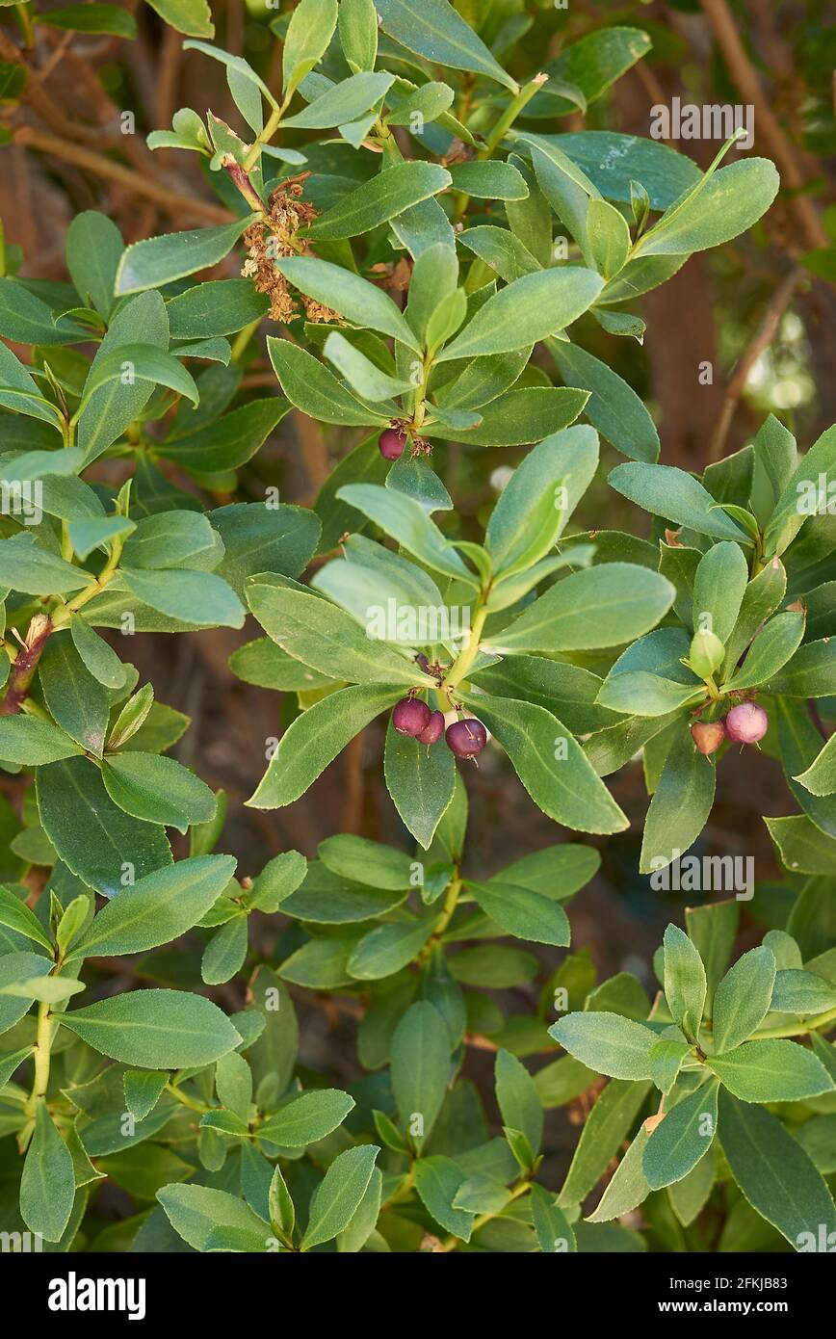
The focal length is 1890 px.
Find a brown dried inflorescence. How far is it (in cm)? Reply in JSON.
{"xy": [280, 246], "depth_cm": 39.5}
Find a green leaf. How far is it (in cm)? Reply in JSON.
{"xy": [328, 638], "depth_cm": 37.1}
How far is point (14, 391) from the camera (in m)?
0.37
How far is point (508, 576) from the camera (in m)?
0.35
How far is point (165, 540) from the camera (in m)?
0.37
